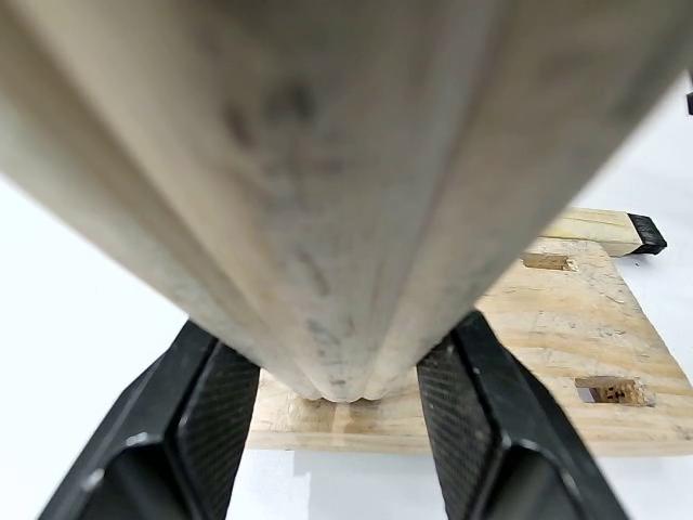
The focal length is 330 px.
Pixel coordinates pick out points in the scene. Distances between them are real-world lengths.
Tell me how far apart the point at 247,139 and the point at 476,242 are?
1.11 inches

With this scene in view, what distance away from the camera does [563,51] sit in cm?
2.6

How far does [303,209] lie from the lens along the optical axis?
3.5 cm

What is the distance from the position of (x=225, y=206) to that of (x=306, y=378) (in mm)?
57

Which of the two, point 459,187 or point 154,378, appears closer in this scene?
point 459,187

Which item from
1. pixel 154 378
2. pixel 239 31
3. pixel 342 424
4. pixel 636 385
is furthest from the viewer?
pixel 636 385

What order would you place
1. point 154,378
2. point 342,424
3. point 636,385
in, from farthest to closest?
point 636,385, point 342,424, point 154,378

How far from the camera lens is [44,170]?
31mm

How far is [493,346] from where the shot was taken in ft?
0.21

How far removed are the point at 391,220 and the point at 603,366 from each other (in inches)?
5.90

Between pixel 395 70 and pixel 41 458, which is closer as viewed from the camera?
pixel 395 70

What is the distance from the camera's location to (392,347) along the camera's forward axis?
65mm

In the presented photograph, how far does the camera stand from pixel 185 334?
2.62 inches

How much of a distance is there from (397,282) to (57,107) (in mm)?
41

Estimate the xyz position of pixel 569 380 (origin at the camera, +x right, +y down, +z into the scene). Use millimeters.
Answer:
(89, 41, 131)

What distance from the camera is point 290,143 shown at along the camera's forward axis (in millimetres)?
29

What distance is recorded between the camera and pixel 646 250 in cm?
21.8

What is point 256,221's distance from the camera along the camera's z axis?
0.04 metres

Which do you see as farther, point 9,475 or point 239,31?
point 9,475

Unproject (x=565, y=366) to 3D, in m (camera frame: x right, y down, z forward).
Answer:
(0.089, 0.036, 0.134)

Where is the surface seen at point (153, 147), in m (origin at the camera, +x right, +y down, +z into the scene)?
(-0.018, -0.012, 0.031)

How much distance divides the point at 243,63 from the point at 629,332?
0.621 ft
